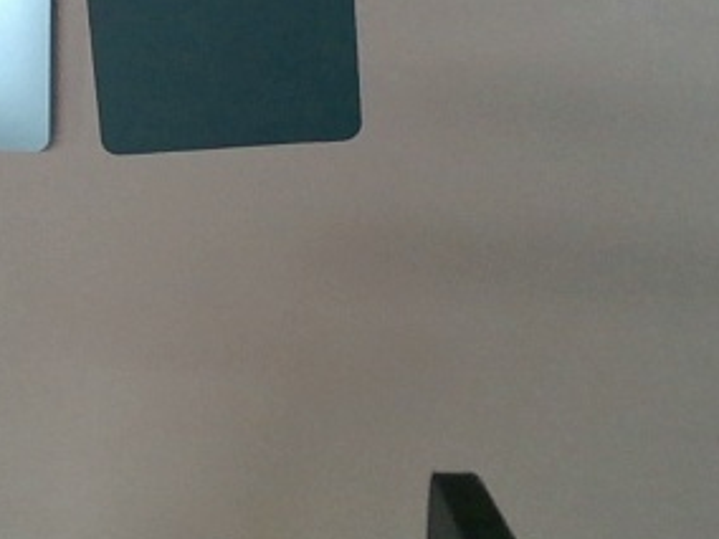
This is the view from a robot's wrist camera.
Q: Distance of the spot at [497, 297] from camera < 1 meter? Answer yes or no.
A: Yes.
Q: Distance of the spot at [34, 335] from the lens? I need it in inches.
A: 25.3 inches or so.
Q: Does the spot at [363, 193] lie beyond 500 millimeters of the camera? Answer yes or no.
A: Yes.
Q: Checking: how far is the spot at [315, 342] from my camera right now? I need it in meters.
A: It's 0.661 meters away.
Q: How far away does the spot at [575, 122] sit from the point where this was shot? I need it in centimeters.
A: Maybe 63.0 centimeters.
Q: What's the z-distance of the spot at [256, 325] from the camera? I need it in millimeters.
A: That's 654 millimeters.
